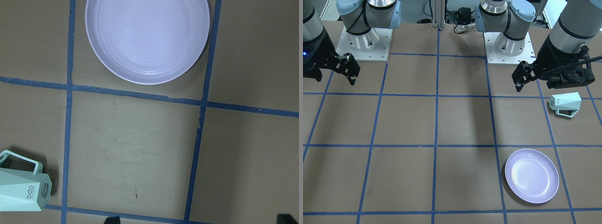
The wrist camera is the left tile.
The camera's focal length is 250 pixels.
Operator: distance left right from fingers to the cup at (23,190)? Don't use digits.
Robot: twenty-seven centimetres to the left
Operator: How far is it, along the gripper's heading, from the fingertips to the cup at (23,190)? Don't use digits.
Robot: twenty-six centimetres
